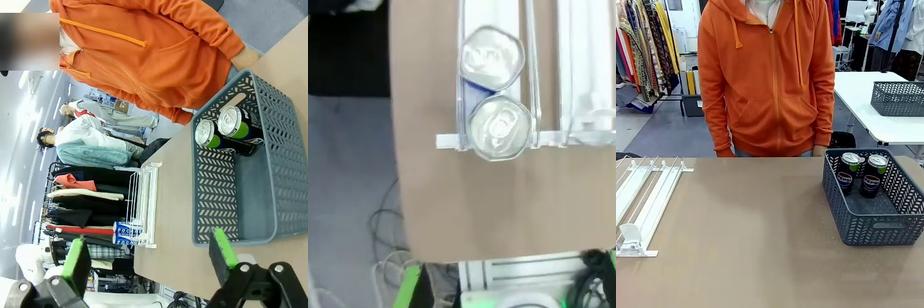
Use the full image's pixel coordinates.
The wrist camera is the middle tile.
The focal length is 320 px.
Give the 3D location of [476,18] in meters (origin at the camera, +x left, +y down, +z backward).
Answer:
(-0.014, -0.167, -0.374)

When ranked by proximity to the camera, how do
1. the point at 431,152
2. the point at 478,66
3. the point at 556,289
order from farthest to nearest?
the point at 556,289
the point at 431,152
the point at 478,66

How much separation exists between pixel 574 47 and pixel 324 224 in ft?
4.53

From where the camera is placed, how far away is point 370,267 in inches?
55.01

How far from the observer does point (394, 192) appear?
1.35 m

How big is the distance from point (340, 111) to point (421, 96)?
1.07 m

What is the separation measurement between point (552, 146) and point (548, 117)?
3.6cm

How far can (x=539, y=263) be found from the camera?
0.54 meters

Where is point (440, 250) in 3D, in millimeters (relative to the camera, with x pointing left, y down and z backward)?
(30, 128, -415)

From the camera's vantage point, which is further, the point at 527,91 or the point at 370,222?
the point at 370,222

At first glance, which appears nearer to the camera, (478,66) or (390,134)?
(478,66)

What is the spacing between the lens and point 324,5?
766mm

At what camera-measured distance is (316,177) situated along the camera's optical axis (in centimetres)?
138.7

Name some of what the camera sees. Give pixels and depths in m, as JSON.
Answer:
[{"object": "dispenser", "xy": [592, 36], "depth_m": 0.361}]

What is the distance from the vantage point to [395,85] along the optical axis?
398 mm

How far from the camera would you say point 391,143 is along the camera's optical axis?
133.4cm

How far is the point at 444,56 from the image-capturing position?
0.39 m

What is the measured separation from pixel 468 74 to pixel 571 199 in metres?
0.23
